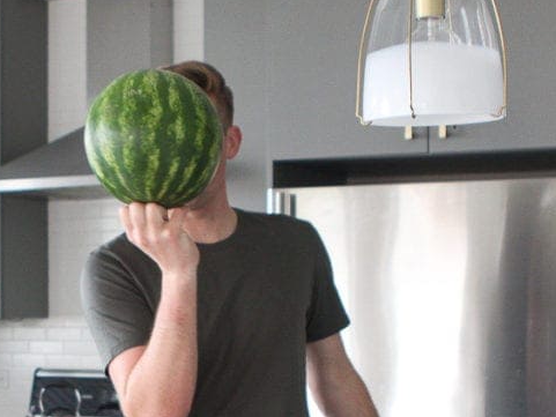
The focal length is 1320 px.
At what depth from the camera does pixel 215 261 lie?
2261 mm

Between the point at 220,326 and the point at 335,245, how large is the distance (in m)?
1.63

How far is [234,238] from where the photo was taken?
7.54 feet

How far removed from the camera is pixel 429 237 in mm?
3713

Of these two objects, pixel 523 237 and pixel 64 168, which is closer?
pixel 523 237

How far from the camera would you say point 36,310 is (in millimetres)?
4883

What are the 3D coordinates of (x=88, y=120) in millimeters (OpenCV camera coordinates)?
(-258, -120, 1797)

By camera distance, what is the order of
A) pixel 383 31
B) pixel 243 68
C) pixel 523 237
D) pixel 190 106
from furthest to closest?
1. pixel 243 68
2. pixel 523 237
3. pixel 383 31
4. pixel 190 106

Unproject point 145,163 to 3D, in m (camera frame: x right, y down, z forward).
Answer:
(-0.17, -0.06, 1.71)

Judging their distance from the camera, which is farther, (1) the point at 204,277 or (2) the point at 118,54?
(2) the point at 118,54

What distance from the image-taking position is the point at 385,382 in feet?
12.2

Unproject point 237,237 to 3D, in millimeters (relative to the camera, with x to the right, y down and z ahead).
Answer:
(-70, 50, 2301)

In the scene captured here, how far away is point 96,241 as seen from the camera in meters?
4.88

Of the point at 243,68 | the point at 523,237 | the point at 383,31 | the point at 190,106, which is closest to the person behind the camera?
the point at 190,106

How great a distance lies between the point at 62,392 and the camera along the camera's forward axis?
4794mm

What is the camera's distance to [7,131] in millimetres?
4750

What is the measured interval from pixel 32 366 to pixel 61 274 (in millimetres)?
373

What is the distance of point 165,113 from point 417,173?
2714 millimetres

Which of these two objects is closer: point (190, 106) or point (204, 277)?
point (190, 106)

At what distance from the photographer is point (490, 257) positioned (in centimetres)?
365

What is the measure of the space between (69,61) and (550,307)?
2.22 meters

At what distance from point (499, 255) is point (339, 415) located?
4.39 feet

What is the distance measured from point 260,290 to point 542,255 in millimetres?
1529
